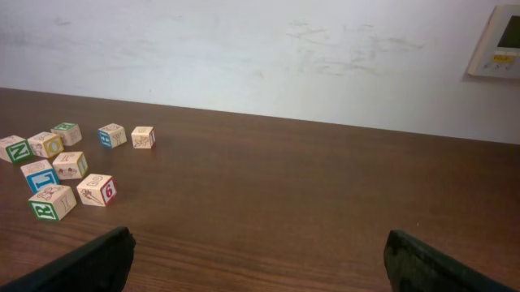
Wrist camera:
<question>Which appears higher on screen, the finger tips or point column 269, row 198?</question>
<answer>Point column 269, row 198</answer>
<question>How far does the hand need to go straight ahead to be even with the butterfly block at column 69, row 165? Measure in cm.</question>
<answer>25.1 centimeters</answer>
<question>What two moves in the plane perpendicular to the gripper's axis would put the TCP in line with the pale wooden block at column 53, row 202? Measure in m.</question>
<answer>Left: 0.237 meters and down: 0.114 meters</answer>
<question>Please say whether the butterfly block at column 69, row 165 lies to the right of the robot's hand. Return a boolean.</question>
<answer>False</answer>
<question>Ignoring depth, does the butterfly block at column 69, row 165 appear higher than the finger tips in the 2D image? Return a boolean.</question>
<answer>True</answer>
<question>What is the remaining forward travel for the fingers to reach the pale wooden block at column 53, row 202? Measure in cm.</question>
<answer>17.2 centimeters</answer>
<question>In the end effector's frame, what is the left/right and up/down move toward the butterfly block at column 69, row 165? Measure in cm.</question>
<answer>Left: 26.9 centimeters and down: 10.8 centimeters</answer>
